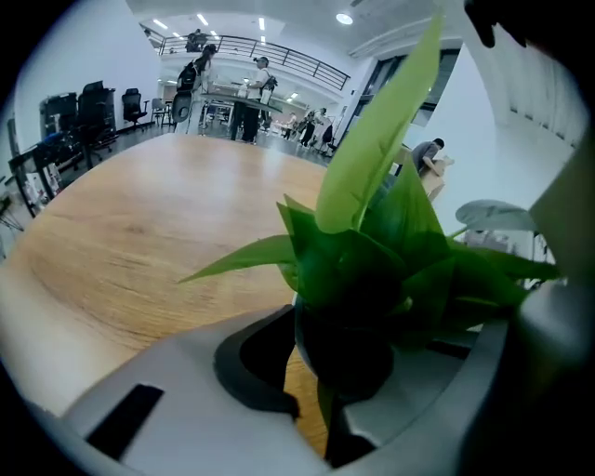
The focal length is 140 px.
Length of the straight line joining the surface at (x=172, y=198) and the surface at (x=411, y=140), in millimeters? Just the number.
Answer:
4114
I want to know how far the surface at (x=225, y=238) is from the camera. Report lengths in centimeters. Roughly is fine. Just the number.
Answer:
20
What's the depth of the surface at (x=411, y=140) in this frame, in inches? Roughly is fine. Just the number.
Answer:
90
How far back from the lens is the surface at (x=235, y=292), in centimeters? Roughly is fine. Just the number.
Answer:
15
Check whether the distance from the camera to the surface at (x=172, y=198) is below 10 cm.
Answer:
no
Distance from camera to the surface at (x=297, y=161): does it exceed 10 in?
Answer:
yes
